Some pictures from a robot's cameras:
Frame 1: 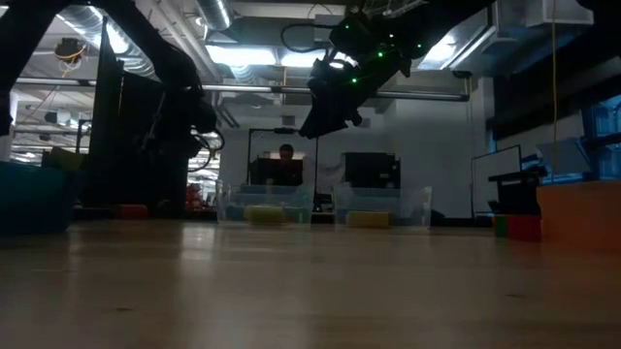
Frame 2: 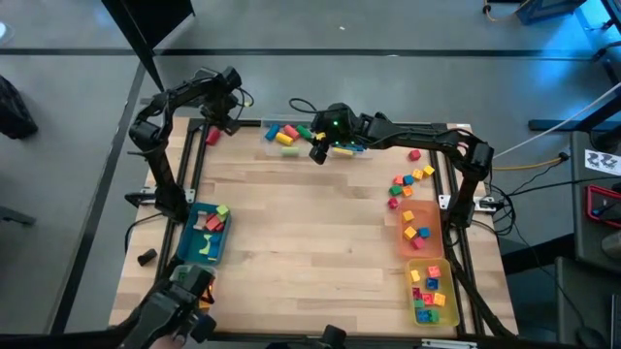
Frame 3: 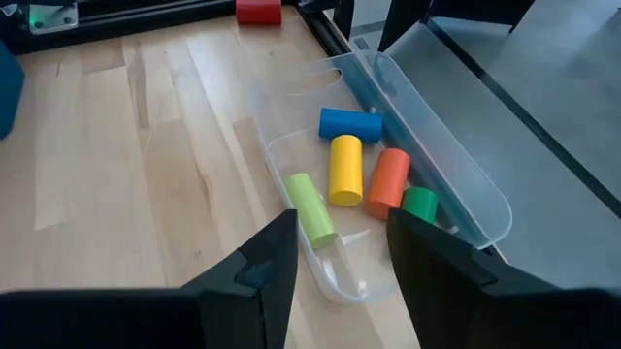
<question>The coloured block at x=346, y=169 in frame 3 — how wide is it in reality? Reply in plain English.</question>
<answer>roughly 3.1 centimeters</answer>
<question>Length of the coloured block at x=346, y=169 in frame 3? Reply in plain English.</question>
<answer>That's around 6.9 centimeters.</answer>
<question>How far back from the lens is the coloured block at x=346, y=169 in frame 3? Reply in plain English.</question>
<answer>About 28.3 centimeters.</answer>
